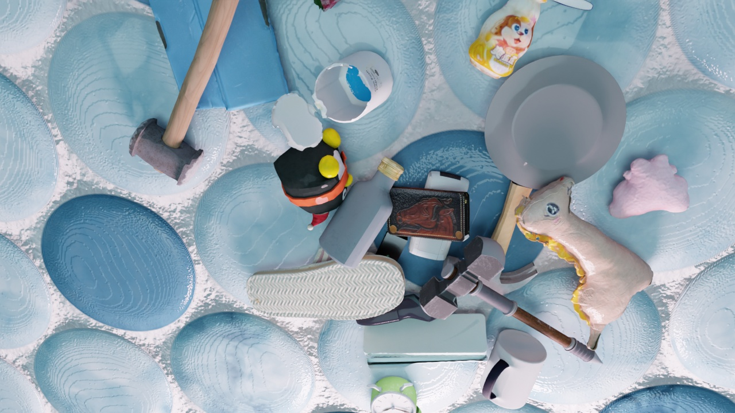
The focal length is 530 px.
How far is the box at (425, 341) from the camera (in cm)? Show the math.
Edges: (363, 340), (486, 336)
Physical span ≈ 20.3 cm
Apparent span = √((486 − 363)² + (340 − 336)²) = 123 px
Depth = focal length × physical span / apparent span = 530 × 20.3 / 123 = 87.5 cm
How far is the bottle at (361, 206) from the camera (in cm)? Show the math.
Edges: (396, 162), (334, 260)
Physical span ≈ 16.7 cm
Apparent span = √((396 − 334)² + (260 − 162)²) = 116 px
Depth = focal length × physical span / apparent span = 530 × 16.7 / 116 = 76.3 cm
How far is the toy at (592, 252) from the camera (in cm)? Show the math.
Edges: (547, 184), (621, 314)
Physical span ≈ 21.1 cm
Apparent span = √((621 − 547)² + (314 − 184)²) = 150 px
Depth = focal length × physical span / apparent span = 530 × 21.1 / 150 = 74.6 cm
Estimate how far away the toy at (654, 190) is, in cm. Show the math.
Edges: (609, 205), (688, 205)
Physical span ≈ 10.8 cm
Apparent span = 688 − 609 = 79 px
Depth = focal length × physical span / apparent span = 530 × 10.8 / 79 = 72.5 cm
